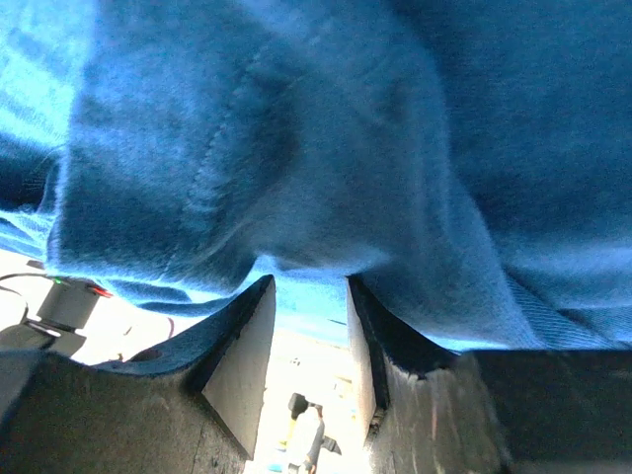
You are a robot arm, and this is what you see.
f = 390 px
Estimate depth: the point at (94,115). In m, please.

0.079 m

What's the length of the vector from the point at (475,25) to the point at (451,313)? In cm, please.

8.1 cm

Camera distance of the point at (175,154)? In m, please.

0.084 m

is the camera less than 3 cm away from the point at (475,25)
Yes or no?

no

